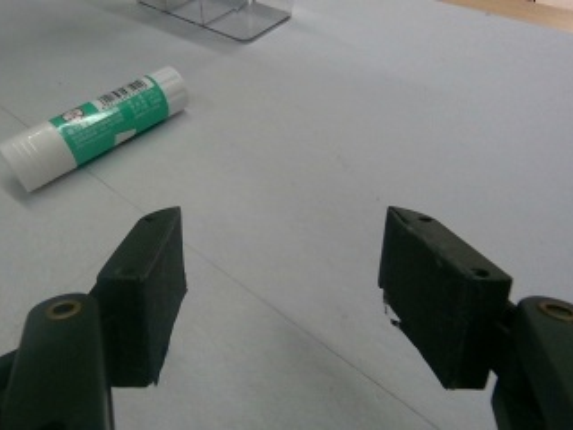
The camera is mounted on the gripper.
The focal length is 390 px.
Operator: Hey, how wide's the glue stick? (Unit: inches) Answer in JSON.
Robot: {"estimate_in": 0.9}
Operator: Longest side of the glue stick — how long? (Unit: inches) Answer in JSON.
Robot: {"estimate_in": 3.7}
